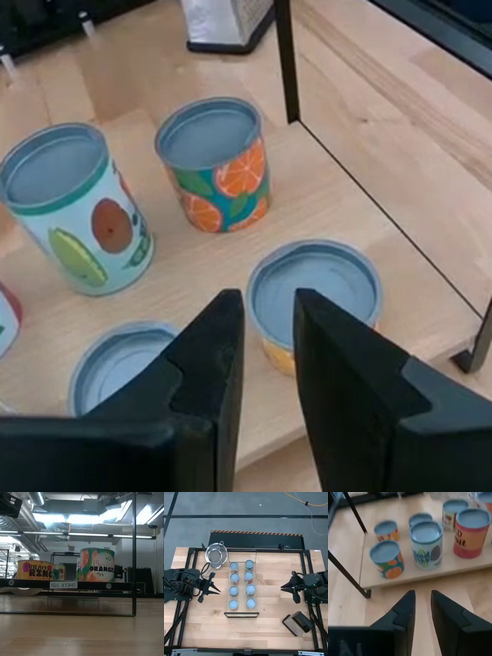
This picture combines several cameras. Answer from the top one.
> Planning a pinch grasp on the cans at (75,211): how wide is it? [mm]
57 mm
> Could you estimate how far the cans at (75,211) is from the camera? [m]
0.268 m
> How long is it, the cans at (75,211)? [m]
0.103 m
